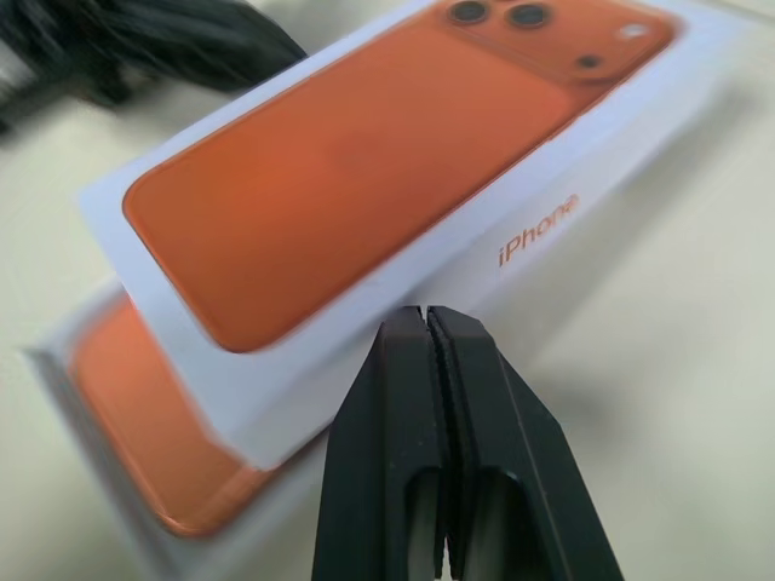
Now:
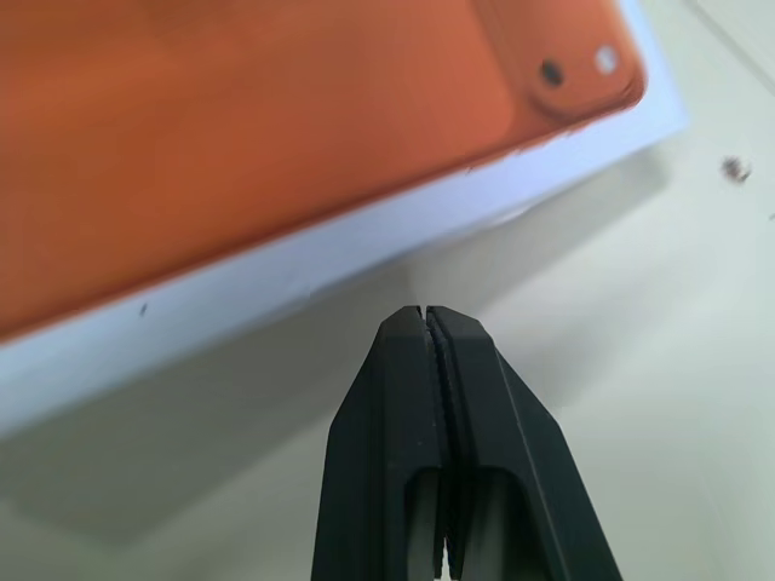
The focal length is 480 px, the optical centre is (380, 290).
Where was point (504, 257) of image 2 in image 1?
[606, 309]
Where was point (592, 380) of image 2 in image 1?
[736, 412]
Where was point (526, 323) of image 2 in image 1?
[644, 367]
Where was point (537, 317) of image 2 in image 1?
[655, 359]
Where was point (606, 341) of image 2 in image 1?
[743, 368]
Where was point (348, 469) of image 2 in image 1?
on the gripper
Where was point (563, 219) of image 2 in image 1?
[662, 256]
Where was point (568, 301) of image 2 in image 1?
[687, 336]
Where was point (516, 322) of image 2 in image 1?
[633, 368]
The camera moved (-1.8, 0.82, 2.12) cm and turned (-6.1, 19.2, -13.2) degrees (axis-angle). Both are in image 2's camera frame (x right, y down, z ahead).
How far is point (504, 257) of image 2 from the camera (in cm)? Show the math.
Same point in image 1: (606, 309)
Lens distortion: small
Corrected for the turn = (606, 309) rotated by (6.1, -19.2, 13.2) degrees = (428, 287)
Parallax in x = 428 - 504 = -76 px
Pixels from centre = 428 - 380 = 48 px
Depth = (focal length * move right - pixels from centre * move ahead) / parallax = (480 * (-1.8) - 48 * 2.12) / (-76) = (-864 - 101.76) / (-76) = -965.76 / (-76) = 12.7 cm
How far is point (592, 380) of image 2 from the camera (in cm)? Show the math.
Same point in image 1: (736, 412)
Lens distortion: small
Corrected for the turn = (736, 412) rotated by (6.1, -19.2, 13.2) degrees = (502, 393)
Parallax in x = 502 - 592 = -90 px
Pixels from centre = 502 - 380 = 122 px
Depth = (focal length * move right - pixels from centre * move ahead) / parallax = (480 * (-1.8) - 122 * 2.12) / (-90) = (-864 - 258.64) / (-90) = -1122.64 / (-90) = 12.5 cm
